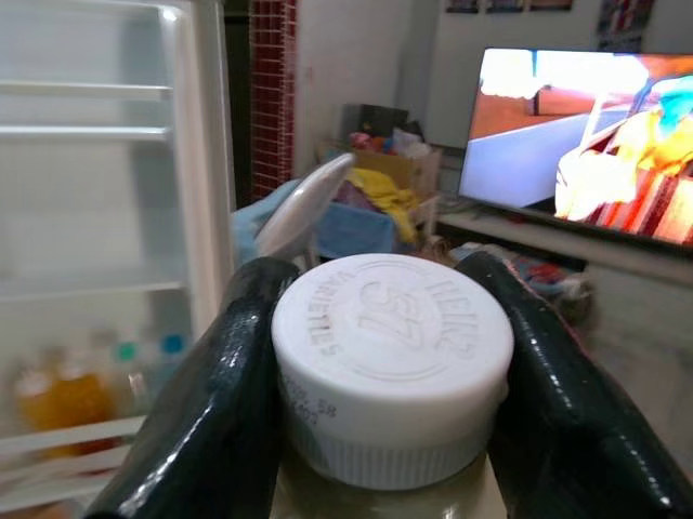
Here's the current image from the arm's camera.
please estimate depth for the white ribbed cap
(1) 62 mm (2) 192 mm (3) 109 mm

(1)

For my lab report, what is the width of the white ribbed cap?
(1) 48 mm (2) 21 mm (3) 14 mm (4) 32 mm

(4)

